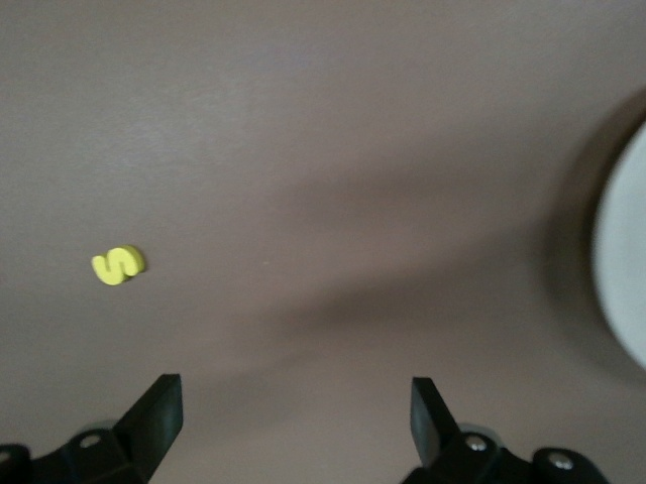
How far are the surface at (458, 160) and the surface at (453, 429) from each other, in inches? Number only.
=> 5.8
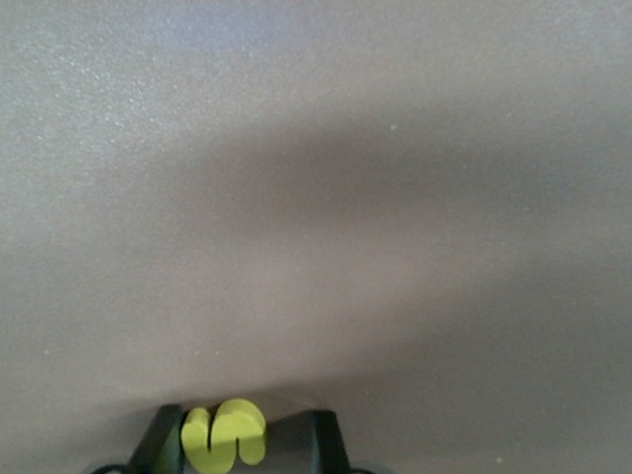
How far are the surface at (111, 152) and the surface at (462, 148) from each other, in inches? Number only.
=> 3.8
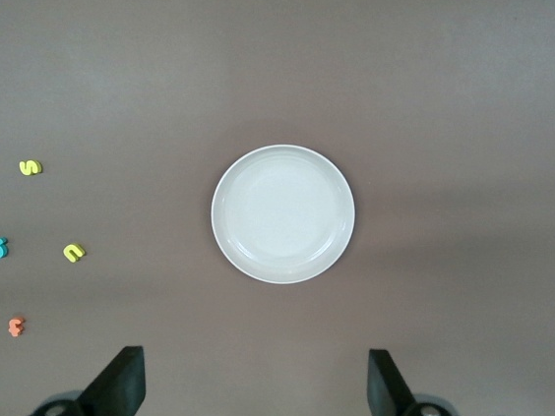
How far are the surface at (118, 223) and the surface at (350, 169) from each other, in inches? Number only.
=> 13.5
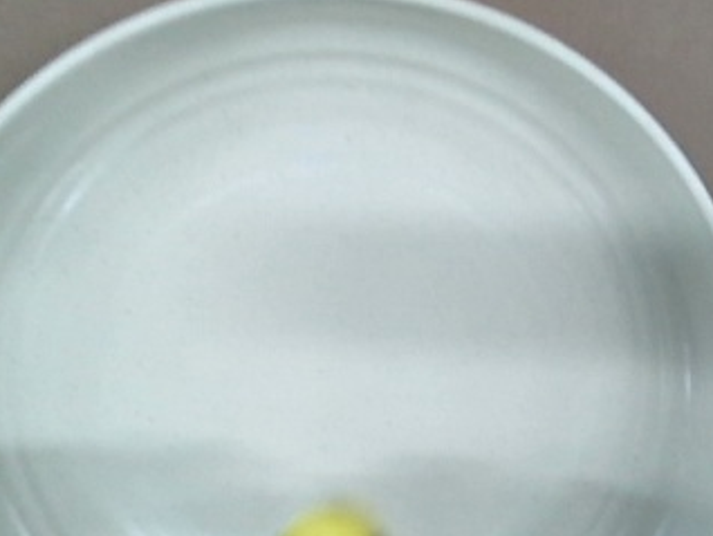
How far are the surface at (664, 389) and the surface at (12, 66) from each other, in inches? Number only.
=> 6.8
